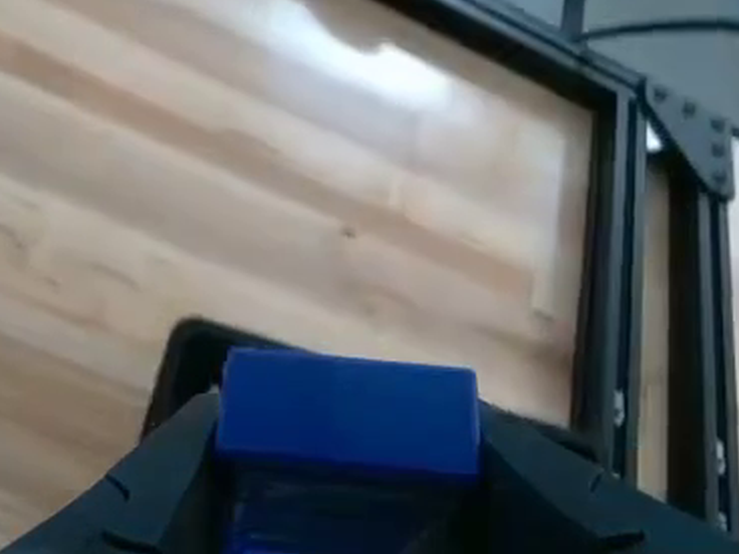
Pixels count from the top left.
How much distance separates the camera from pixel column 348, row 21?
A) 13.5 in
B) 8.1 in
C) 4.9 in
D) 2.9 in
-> A
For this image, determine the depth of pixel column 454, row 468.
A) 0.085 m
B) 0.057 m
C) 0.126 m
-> A
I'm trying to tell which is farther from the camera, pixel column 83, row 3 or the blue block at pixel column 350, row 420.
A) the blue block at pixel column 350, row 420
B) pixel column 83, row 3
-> B
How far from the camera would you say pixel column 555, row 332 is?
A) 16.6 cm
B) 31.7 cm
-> B
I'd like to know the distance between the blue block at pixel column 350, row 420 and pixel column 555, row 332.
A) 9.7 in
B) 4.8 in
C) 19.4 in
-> A
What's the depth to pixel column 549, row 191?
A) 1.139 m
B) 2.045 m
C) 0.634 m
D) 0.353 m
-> D
